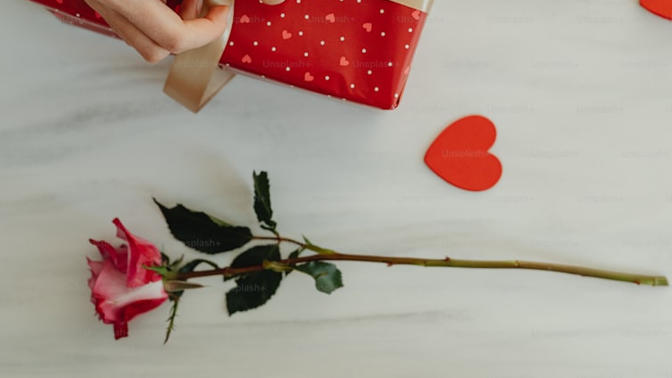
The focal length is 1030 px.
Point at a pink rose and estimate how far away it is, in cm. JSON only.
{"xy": [125, 280], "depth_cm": 65.3}
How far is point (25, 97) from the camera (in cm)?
70.6
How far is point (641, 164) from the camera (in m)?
0.693
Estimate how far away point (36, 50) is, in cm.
70.3
